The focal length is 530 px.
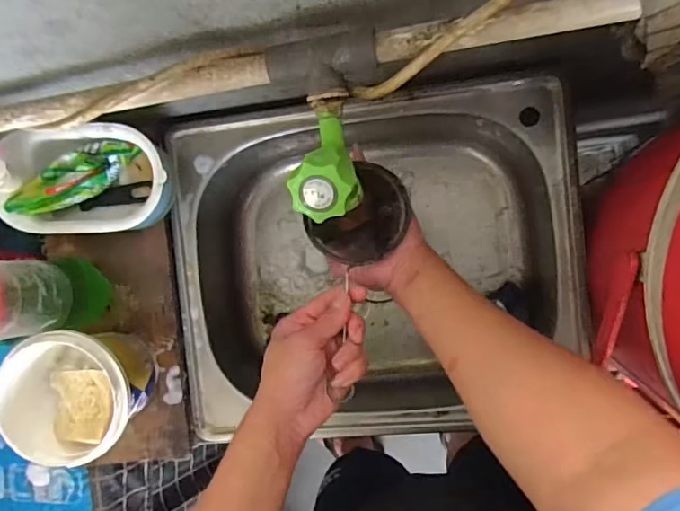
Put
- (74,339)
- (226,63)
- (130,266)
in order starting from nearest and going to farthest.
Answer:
(226,63) → (74,339) → (130,266)

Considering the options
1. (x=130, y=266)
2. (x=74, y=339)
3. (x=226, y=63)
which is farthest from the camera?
(x=130, y=266)

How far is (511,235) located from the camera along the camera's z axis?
0.728 metres

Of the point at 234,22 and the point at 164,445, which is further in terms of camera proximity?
the point at 164,445

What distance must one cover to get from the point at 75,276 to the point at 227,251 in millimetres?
221

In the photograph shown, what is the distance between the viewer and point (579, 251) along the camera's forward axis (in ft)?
1.918

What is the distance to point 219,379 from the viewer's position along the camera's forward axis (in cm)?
66.7

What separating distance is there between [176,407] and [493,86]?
53.0 centimetres

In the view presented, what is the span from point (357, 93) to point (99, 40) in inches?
8.68

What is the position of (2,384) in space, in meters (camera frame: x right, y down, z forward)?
(-0.343, 0.131, 0.525)

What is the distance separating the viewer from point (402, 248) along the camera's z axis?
1.608ft

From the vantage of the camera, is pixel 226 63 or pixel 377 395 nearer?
pixel 226 63

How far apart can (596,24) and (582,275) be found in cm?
29.9

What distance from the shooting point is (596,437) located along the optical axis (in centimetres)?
31.7

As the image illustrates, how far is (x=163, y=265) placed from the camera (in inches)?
25.17

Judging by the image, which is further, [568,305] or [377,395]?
[377,395]

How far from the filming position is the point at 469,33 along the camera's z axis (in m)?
0.377

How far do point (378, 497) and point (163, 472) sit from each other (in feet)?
1.224

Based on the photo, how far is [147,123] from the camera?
647 mm

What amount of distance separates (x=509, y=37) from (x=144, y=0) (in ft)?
0.863

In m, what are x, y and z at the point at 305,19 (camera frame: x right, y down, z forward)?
(-0.028, -0.193, 0.436)

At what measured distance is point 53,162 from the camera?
1.875 feet

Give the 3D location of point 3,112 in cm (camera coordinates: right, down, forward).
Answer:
(-31.2, -13.2, 48.8)
